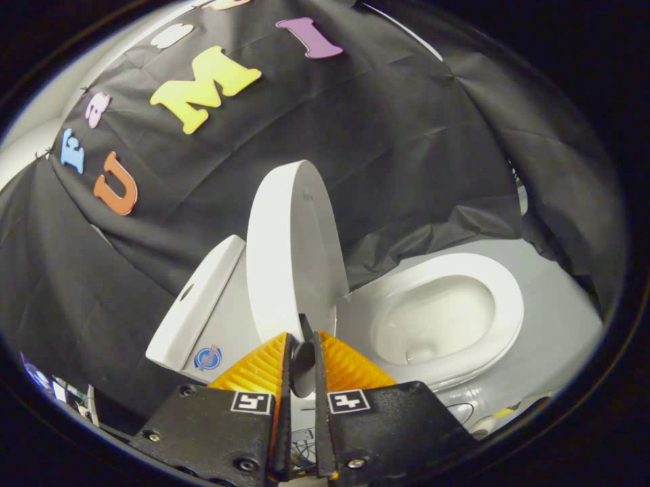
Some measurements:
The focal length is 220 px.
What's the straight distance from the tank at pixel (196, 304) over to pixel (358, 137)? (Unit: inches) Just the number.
31.5
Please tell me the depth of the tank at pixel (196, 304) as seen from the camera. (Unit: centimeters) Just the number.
31.1
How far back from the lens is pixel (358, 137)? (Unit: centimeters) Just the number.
73.4
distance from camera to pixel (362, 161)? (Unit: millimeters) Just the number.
797
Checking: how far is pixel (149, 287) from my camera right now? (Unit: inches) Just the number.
38.0
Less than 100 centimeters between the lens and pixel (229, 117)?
yes
